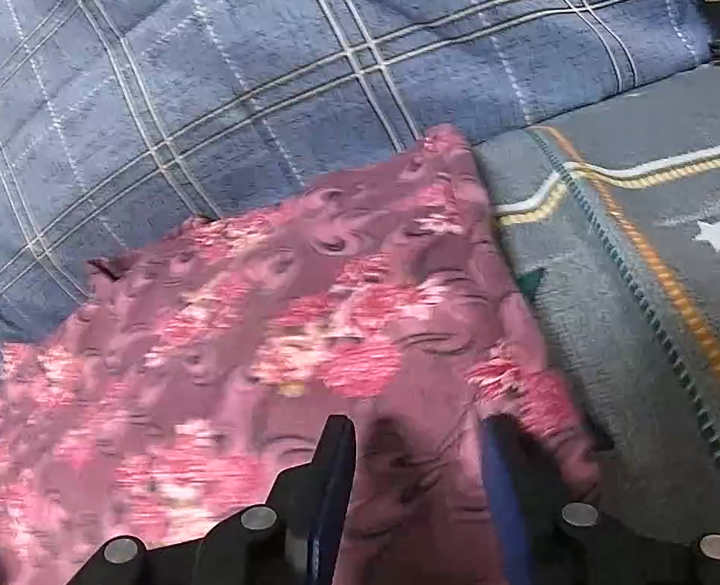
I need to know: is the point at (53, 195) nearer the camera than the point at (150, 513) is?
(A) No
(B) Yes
(A)
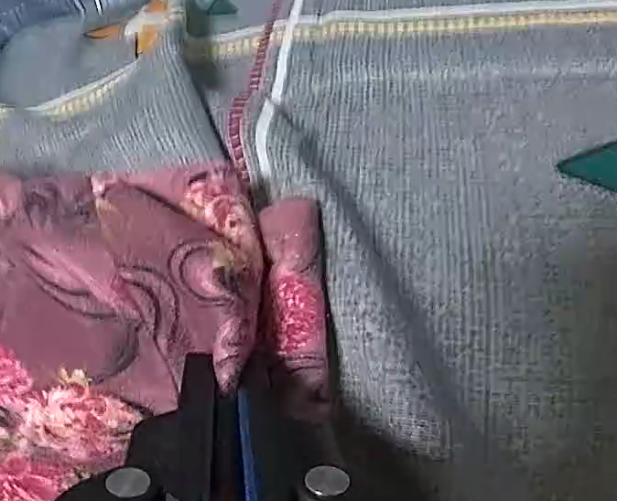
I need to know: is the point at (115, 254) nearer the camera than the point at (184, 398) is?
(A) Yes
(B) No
(B)
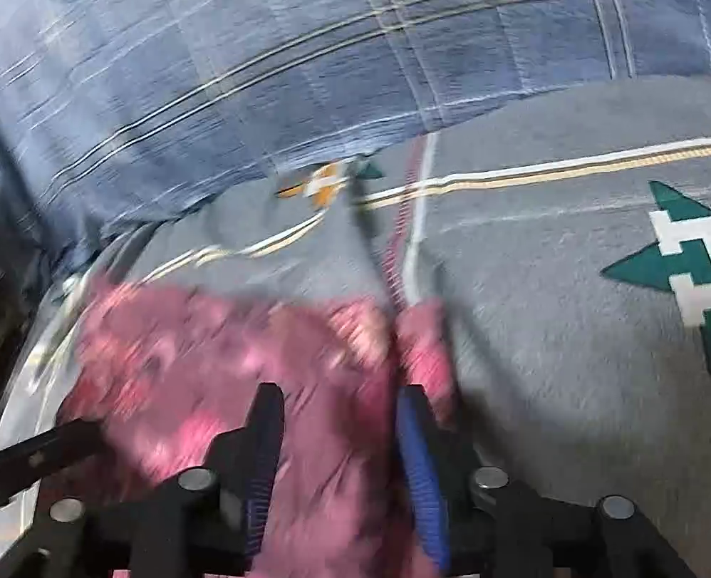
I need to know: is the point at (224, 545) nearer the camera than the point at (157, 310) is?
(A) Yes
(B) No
(A)
